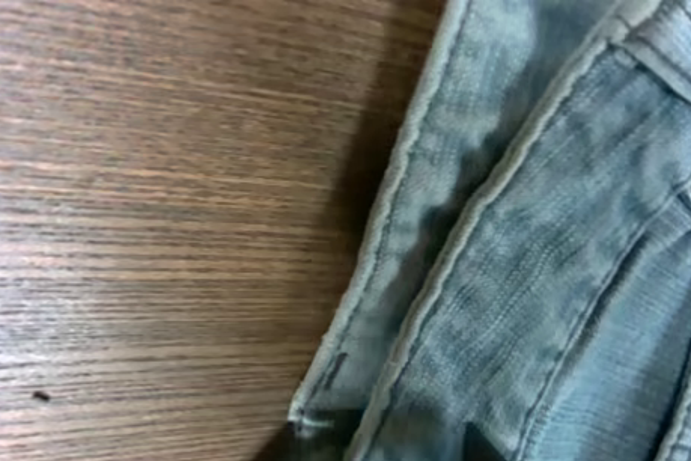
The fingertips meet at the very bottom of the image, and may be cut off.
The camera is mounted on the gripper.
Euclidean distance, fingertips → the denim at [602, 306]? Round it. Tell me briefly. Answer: approx 6 centimetres
